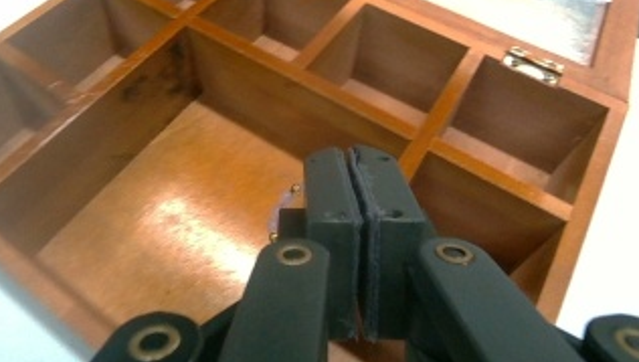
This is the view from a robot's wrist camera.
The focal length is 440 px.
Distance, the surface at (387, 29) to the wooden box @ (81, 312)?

18.1 cm.

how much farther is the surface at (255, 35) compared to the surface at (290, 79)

7.3 cm.

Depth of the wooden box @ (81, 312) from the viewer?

14.0 cm.

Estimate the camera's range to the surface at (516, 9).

29.5 cm.

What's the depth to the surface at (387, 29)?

22.0 cm.

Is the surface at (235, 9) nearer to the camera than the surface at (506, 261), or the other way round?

The surface at (506, 261).

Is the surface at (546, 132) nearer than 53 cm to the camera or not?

Yes.

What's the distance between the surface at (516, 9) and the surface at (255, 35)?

17.7 cm.

